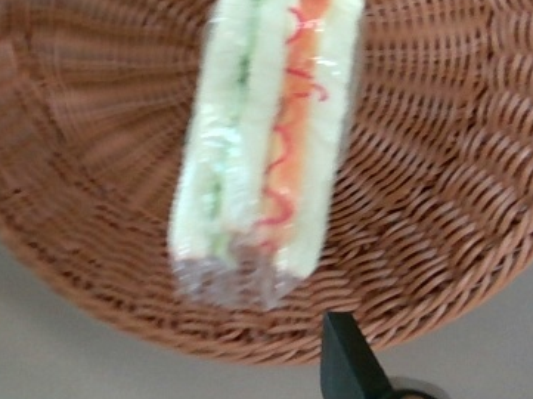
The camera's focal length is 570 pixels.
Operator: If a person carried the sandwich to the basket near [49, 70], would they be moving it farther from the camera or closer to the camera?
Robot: farther
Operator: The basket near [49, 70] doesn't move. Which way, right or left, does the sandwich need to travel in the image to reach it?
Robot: left
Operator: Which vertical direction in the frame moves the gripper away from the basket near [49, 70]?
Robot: down
